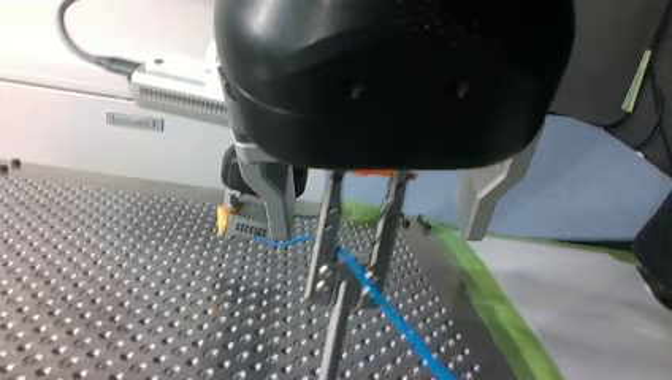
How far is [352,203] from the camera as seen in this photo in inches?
26.25

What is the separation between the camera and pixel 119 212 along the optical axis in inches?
20.26

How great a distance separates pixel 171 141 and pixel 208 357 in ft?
2.733

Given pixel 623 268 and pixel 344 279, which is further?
pixel 623 268

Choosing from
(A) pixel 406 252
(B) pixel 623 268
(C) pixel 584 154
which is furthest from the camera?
(C) pixel 584 154

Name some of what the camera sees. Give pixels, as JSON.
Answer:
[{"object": "blue cable", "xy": [389, 309]}]

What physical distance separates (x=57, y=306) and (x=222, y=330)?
0.115 meters

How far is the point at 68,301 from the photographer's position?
0.346 metres

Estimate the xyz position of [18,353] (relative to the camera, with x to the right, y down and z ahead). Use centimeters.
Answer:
(-19.3, 8.9, 28.8)

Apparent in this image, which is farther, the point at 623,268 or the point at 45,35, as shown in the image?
the point at 45,35

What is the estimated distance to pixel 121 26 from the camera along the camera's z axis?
3.975 feet

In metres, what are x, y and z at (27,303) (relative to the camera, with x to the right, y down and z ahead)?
(-0.219, 0.069, 0.337)

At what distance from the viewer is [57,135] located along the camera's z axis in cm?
103.0

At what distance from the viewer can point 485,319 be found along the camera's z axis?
43.5 centimetres

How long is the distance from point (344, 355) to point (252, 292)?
103mm

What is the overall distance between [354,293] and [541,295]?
385 mm

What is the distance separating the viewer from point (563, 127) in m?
1.083

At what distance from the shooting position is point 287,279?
437 mm
